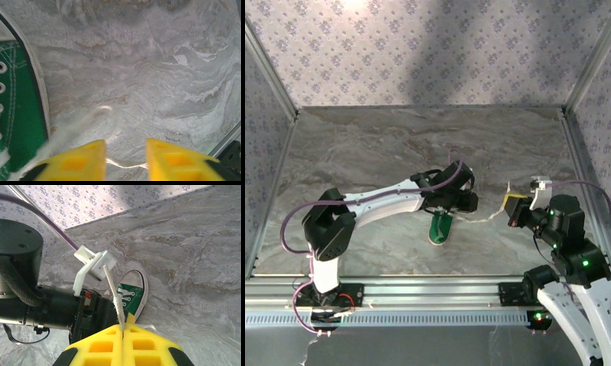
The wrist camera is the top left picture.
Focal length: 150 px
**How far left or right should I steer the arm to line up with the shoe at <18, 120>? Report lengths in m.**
Probably 0.094 m to the left.

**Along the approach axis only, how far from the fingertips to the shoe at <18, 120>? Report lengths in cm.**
3.6 cm along the approach axis.

